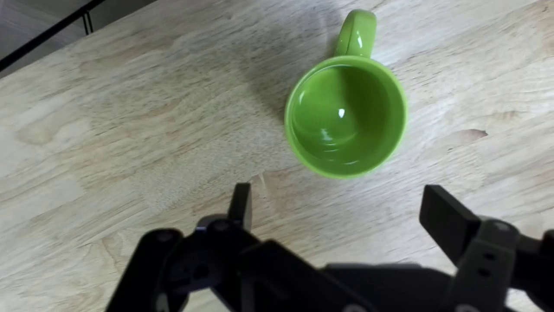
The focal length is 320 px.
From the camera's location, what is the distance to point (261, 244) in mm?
98

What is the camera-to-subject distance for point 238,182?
335mm

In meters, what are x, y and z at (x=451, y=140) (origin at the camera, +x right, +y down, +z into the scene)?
(0.173, -0.017, 0.318)

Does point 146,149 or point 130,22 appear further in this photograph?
point 146,149

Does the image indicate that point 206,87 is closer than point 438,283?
No

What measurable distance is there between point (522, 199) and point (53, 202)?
1.637 ft

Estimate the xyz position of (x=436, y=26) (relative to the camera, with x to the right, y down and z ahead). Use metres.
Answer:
(0.145, -0.120, 0.292)

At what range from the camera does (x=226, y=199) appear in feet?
1.115

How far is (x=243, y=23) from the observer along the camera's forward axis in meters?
0.296

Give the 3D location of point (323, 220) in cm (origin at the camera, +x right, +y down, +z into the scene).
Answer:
(4.8, 6.8, 34.3)

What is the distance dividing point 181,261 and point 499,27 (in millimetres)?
336

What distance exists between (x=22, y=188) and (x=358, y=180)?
360mm

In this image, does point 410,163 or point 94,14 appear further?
point 94,14

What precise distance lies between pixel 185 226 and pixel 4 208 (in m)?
0.200

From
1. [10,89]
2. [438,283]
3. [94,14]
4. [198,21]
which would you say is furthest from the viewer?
[94,14]

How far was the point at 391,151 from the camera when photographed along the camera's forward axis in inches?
8.95

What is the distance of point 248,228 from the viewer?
140mm

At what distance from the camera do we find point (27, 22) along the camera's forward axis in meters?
0.975

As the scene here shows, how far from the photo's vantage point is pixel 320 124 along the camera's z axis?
0.309m

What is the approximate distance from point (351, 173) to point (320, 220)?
0.124 meters

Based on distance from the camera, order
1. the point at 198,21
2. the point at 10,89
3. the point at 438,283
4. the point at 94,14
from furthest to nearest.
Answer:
the point at 94,14, the point at 10,89, the point at 198,21, the point at 438,283

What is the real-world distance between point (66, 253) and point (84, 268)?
0.084ft

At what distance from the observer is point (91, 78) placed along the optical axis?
1.026 feet
